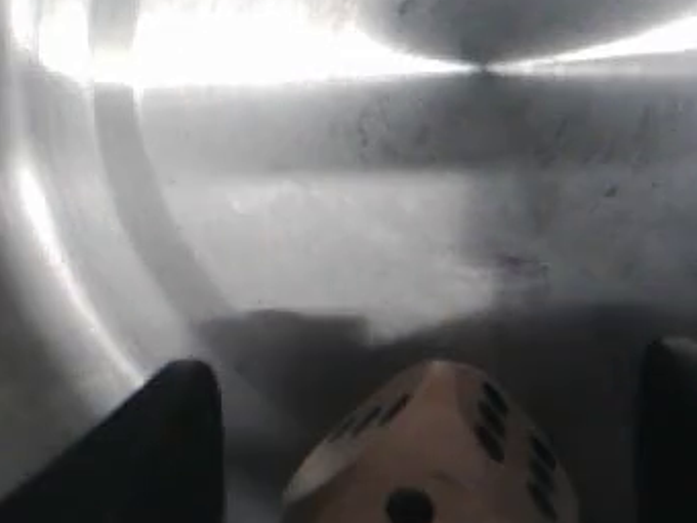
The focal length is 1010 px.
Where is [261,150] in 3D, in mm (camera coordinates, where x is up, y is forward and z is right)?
(16, 148, -13)

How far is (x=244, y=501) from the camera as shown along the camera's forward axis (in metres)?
0.154

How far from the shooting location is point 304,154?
147 mm

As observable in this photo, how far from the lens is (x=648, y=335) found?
0.463 ft

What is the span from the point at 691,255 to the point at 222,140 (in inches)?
2.71

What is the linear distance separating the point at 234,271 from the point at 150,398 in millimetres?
47

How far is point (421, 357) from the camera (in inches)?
5.84

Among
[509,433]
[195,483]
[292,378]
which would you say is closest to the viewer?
[195,483]

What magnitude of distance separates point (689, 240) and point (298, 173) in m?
0.056

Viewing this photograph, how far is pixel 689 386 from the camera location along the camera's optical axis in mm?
103

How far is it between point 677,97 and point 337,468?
0.220 feet

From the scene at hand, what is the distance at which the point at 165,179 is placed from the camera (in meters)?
0.151

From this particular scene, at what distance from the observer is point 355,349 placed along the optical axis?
0.150 m

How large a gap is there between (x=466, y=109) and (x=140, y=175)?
0.049 m

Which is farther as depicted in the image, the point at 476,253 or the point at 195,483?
the point at 476,253

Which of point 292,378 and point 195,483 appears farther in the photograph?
point 292,378

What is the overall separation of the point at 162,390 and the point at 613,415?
6.7 centimetres

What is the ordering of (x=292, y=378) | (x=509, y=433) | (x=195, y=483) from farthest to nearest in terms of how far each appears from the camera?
(x=292, y=378)
(x=509, y=433)
(x=195, y=483)

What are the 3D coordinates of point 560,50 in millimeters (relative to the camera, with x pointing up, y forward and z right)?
(29, 138, 29)

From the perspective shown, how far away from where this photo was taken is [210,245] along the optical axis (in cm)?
15.2

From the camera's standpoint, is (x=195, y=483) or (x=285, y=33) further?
(x=285, y=33)

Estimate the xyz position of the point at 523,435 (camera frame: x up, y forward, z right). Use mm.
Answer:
(-22, 132, 23)

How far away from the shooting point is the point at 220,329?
0.503ft
